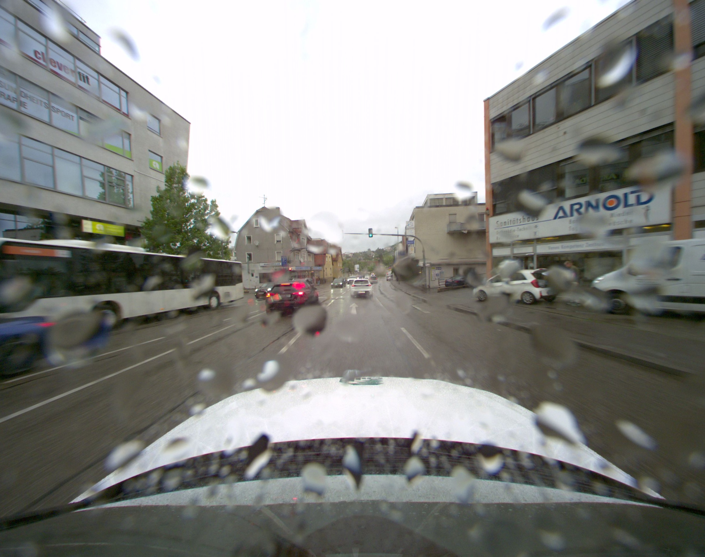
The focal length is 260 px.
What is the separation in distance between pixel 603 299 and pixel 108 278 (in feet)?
55.3

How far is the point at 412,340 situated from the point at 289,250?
39717mm

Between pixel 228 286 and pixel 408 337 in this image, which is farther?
pixel 228 286

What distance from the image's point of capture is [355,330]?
25.0 ft

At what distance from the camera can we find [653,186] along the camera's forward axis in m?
9.57

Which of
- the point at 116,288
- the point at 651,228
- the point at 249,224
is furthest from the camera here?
the point at 249,224

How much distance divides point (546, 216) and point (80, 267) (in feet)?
61.1

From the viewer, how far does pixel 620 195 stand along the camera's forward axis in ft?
34.0

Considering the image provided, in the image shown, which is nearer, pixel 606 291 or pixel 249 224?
pixel 606 291

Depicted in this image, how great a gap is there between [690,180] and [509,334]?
9.05 metres

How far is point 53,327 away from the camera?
17.0ft

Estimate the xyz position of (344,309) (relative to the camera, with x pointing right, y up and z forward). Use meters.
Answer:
(-0.61, -1.50, 12.15)

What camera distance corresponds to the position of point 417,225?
118 feet

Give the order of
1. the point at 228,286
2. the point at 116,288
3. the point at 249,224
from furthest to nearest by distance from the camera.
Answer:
the point at 249,224 → the point at 228,286 → the point at 116,288

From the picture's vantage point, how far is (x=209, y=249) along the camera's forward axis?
2459cm

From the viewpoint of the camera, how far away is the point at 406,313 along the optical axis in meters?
10.9

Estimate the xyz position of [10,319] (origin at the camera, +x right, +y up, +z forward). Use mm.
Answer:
(-6481, -793, 4921)

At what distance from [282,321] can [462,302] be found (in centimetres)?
893

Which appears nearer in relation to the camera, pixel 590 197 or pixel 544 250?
pixel 590 197

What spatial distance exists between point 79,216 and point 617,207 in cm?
3154

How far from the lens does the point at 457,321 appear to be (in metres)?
8.69

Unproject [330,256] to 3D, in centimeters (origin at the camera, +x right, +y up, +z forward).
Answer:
(-708, 542, 7041)

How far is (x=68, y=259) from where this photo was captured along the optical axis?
26.3 ft
